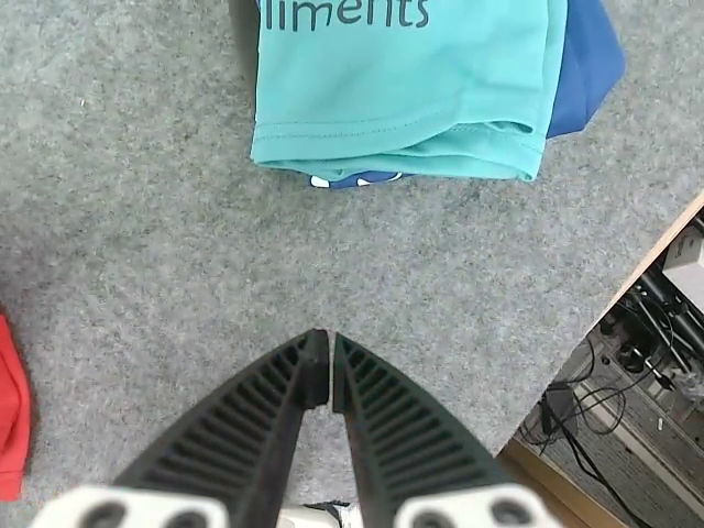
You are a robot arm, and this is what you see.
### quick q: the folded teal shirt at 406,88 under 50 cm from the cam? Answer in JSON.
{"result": true}

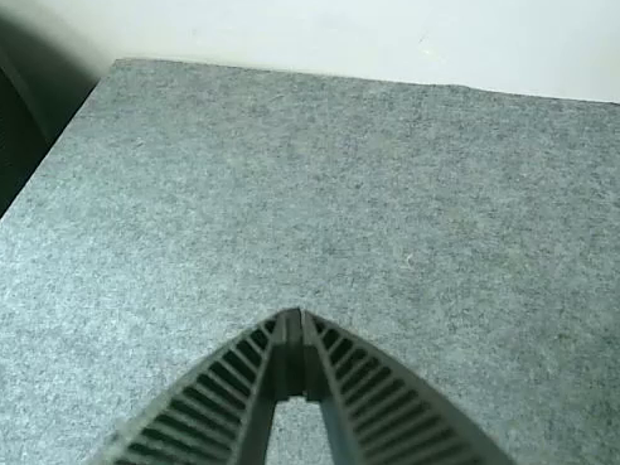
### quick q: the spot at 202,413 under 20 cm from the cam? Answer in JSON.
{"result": true}

